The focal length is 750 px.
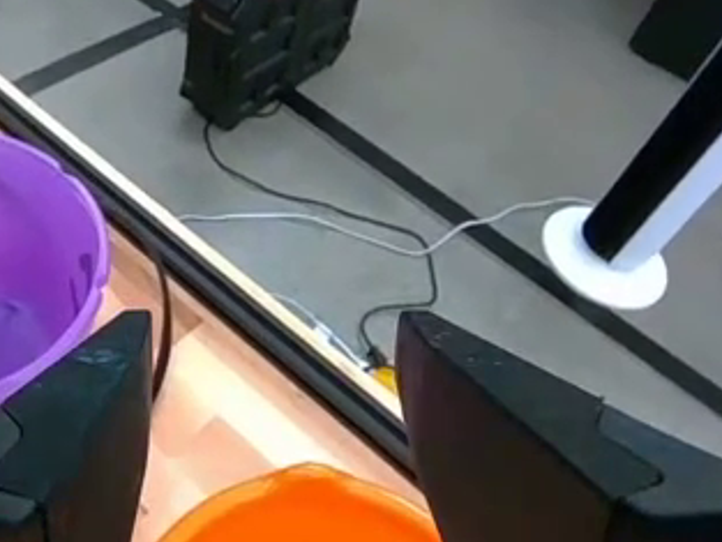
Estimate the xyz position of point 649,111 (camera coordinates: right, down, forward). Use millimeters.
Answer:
(835, -474, 2368)

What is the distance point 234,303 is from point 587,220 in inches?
58.86

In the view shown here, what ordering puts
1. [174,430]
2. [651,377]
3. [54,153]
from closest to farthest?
[174,430] < [54,153] < [651,377]

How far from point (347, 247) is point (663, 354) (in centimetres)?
72.1

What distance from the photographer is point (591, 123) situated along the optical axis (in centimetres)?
225.7

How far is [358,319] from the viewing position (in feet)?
5.292

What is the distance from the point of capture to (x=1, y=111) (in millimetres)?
562

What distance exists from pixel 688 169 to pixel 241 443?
4.549 ft

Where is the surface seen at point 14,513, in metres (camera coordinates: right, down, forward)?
(-0.025, 0.018, 0.053)

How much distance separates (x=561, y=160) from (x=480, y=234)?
1.343 feet

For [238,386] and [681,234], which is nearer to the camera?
[238,386]

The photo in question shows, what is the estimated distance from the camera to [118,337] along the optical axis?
0.090 metres

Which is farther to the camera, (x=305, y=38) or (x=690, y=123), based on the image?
(x=305, y=38)

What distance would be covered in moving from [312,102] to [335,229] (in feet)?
1.471

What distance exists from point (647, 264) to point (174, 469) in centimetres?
165.8

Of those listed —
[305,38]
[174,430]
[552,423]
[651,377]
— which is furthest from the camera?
[305,38]

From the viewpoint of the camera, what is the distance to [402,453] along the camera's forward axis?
484mm

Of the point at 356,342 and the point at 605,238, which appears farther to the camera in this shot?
the point at 605,238

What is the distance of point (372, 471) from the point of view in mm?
482

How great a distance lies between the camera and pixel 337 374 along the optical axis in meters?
0.504

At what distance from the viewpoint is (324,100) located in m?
2.029

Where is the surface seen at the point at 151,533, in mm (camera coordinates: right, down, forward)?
(-119, 150, 421)

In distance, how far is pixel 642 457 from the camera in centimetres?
7.2
